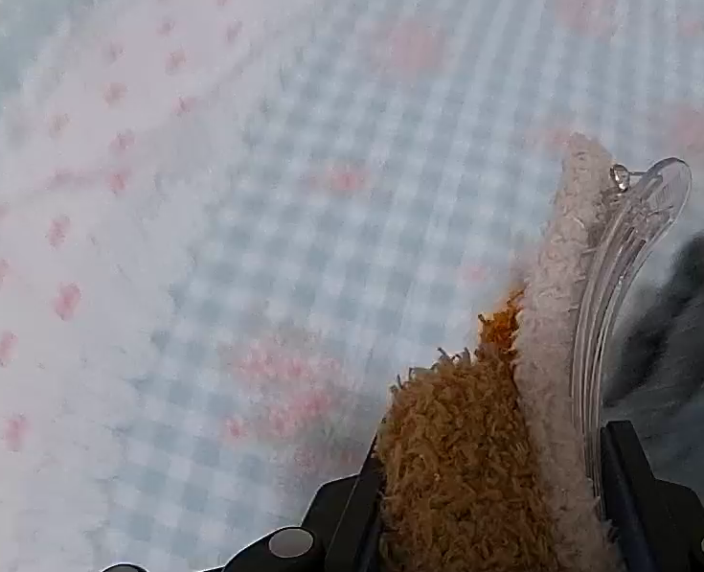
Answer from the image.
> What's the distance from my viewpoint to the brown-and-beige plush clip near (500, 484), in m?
0.089 m.
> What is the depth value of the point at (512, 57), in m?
0.270 m.
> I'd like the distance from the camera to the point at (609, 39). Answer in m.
0.278 m.
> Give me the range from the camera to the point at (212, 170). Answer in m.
0.243 m.
